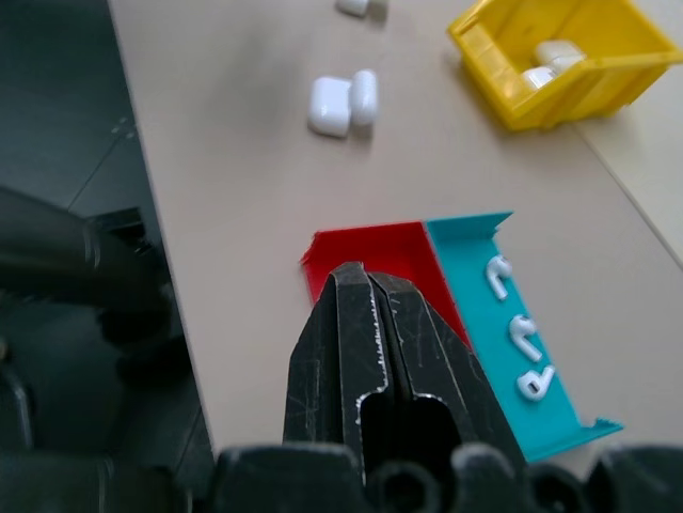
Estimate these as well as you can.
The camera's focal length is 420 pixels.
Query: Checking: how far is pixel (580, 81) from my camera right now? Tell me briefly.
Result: The range from the camera to pixel (580, 81) is 33.8 centimetres.
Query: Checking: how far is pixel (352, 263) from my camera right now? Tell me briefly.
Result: The range from the camera to pixel (352, 263) is 8.9 centimetres.
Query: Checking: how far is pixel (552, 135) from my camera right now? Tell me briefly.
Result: The range from the camera to pixel (552, 135) is 37.9 centimetres.
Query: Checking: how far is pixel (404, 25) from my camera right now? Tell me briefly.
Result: The range from the camera to pixel (404, 25) is 41.5 centimetres.
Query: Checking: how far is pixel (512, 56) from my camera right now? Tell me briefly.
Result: The range from the camera to pixel (512, 56) is 42.5 centimetres.
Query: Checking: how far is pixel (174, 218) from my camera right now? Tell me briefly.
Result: The range from the camera to pixel (174, 218) is 26.3 centimetres.
